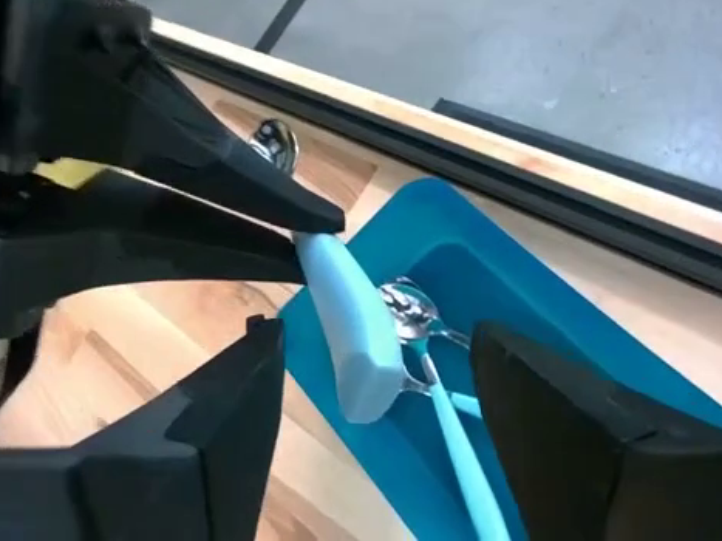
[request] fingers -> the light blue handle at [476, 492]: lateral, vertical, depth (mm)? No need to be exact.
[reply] 57 to the right; 142 down; 98 forward
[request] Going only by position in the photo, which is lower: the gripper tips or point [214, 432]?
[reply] point [214, 432]
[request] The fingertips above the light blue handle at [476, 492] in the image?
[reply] yes
